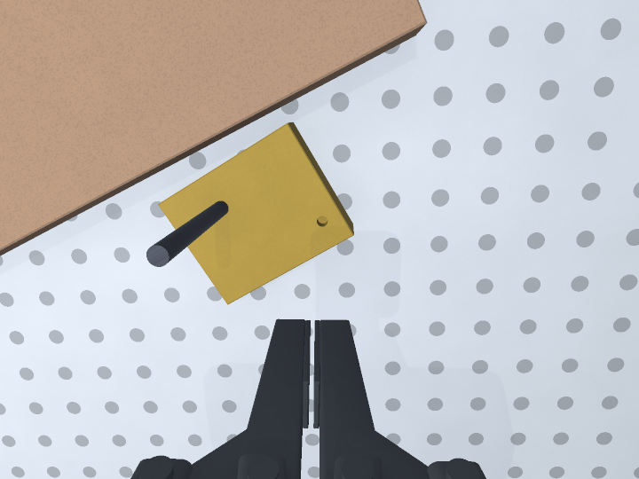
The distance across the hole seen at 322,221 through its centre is 0.005 metres.
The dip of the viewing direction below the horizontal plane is 74 degrees.
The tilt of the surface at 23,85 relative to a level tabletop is 0 degrees.
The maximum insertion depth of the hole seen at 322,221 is 0.006 metres.
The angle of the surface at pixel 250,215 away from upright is 90 degrees.
